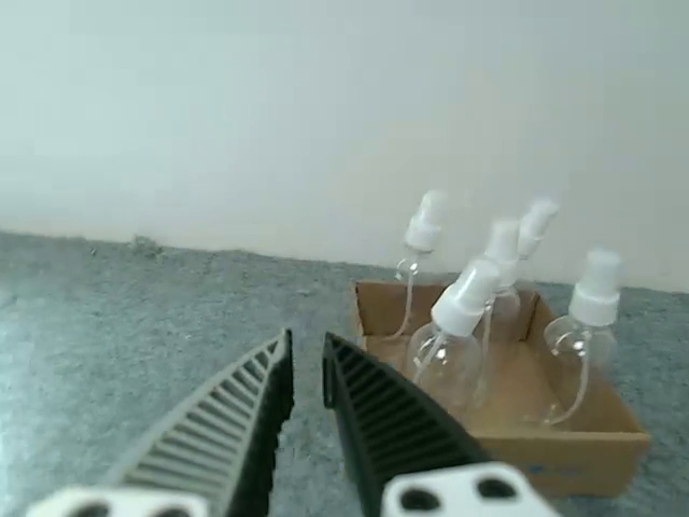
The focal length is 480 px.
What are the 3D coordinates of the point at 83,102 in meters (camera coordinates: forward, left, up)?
(0.555, 0.297, 0.182)

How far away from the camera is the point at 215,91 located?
540 mm

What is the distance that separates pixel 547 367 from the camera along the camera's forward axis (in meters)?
0.462

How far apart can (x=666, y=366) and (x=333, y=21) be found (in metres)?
0.475

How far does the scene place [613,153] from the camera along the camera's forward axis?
1.745 ft

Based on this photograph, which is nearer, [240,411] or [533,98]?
[240,411]

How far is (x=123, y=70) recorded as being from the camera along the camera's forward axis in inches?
21.06

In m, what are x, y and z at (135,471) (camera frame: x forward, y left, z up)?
(0.082, 0.035, -0.035)

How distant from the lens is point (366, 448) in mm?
89

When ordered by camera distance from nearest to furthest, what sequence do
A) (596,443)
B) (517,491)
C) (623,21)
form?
1. (517,491)
2. (596,443)
3. (623,21)

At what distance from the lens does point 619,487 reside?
1.136 feet

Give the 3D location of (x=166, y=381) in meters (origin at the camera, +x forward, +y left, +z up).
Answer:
(0.421, 0.154, -0.102)

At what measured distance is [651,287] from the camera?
61.7 cm

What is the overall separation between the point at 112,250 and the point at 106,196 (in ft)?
0.254

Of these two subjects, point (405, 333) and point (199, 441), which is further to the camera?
point (405, 333)

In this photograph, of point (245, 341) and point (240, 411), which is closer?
point (240, 411)

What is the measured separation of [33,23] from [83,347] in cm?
34.7

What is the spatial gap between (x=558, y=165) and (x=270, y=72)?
333 millimetres

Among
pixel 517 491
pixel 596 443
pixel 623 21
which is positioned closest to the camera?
pixel 517 491

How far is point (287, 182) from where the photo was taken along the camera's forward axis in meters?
0.587

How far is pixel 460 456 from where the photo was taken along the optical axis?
0.083 meters

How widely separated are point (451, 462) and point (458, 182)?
0.515 metres

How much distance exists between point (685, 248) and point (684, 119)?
0.537 feet
